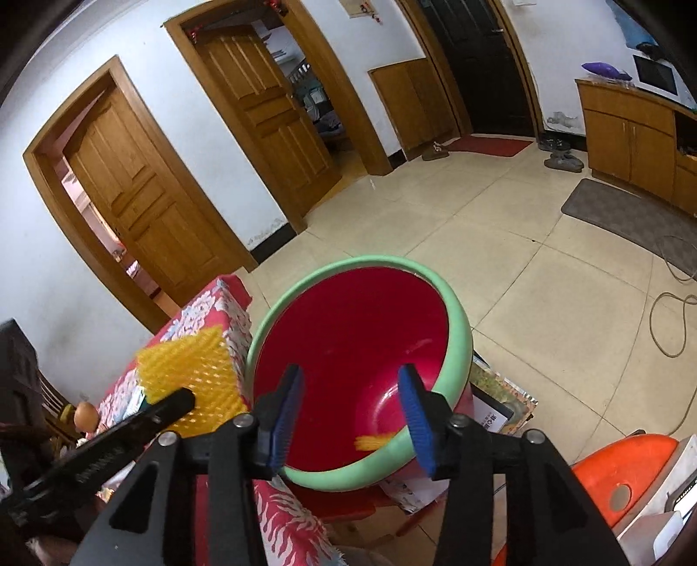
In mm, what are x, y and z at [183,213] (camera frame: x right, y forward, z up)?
(-1216, 1607, 654)

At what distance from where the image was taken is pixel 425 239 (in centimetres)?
119.5

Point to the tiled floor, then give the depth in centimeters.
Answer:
(545,270), 76.5 centimeters

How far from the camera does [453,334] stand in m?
0.176

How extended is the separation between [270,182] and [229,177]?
29.3 cm

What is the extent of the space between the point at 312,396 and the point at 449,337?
0.825 feet

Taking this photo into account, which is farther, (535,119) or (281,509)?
(535,119)

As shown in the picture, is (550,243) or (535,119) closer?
(550,243)

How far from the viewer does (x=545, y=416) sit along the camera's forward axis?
48.5 cm

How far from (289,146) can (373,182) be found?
0.775 meters

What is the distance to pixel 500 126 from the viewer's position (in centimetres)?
175.0

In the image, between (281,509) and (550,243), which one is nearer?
(281,509)

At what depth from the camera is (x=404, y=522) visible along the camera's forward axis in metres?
0.455

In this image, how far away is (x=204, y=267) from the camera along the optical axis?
190.7 centimetres

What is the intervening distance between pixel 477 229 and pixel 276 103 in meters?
1.908

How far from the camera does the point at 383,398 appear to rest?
42.6 cm

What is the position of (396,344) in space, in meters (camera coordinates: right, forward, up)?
(0.069, 0.387, -0.062)

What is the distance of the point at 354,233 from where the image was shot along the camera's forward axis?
1.536 metres
